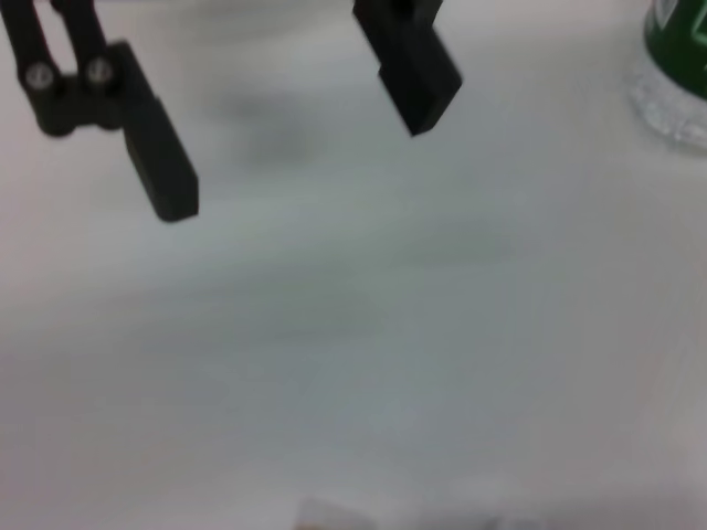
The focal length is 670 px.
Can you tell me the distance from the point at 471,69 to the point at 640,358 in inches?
5.01

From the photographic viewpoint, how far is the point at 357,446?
206mm

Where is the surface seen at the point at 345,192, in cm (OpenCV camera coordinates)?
(-0.6, -2.7, 24.4)

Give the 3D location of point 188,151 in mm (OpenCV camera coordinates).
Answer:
(-65, -43, 252)

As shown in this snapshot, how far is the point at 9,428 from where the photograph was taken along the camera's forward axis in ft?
0.690

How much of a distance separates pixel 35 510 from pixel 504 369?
0.148 meters

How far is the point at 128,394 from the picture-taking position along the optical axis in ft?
0.703

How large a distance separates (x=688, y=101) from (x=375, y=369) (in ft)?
0.453

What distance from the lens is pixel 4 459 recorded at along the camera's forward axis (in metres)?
0.206

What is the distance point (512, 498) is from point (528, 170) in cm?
11.5

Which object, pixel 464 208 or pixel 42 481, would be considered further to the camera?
pixel 464 208

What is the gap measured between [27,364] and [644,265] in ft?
0.679

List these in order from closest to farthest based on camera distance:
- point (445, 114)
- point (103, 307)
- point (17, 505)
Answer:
1. point (17, 505)
2. point (103, 307)
3. point (445, 114)

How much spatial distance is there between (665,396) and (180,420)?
151 mm

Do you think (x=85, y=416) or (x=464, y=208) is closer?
(x=85, y=416)

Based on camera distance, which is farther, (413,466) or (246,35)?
(246,35)

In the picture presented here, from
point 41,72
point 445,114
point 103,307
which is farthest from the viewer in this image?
point 445,114

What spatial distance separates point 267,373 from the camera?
21.6 cm

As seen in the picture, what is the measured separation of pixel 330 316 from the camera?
0.733ft

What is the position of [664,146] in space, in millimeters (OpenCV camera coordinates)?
(112, -44, 249)

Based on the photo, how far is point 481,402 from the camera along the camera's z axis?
21.0 centimetres

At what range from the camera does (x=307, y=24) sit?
0.277 m

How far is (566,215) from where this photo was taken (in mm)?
237
